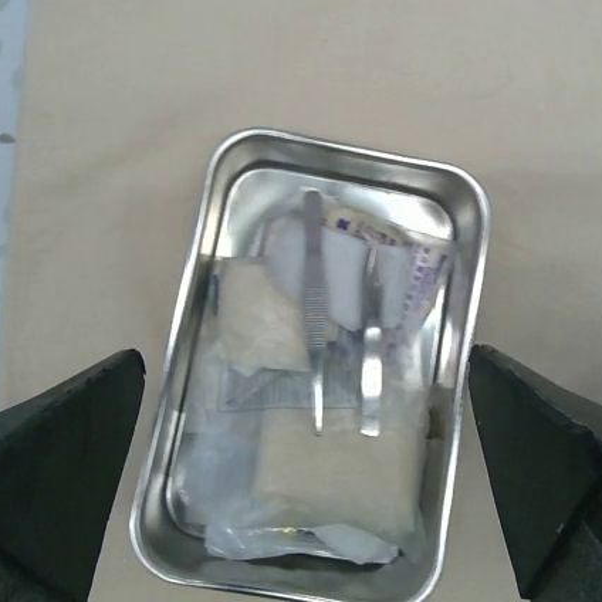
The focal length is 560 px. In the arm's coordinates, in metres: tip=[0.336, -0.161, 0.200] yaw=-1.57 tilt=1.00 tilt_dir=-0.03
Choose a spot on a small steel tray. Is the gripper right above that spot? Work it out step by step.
Small steel tray: pixel (263, 165)
Going straight down, the gripper lands at: (302, 355)
Offset right in the picture ~ -0.026 m
Offset up in the picture ~ 0.117 m
Picture right, in the arm's axes = (cos(yaw), sin(yaw)) = (cos(-1.57), sin(-1.57)) = (0.001, -1.000)
Picture up, in the arm's axes = (-sin(yaw), cos(yaw)) = (1.000, 0.001)
Move = offset right * picture right + offset up * picture up = -0.026 * (0.001, -1.000) + 0.117 * (1.000, 0.001) = (0.117, 0.026) m
Target = tip + move = (0.336, -0.161) + (0.117, 0.026) = (0.453, -0.135) m
Distance to move = sqrt(0.117**2 + 0.026**2) = 0.120 m
Lined up (within 0.02 m)? 0.120 >= 0.02, so no
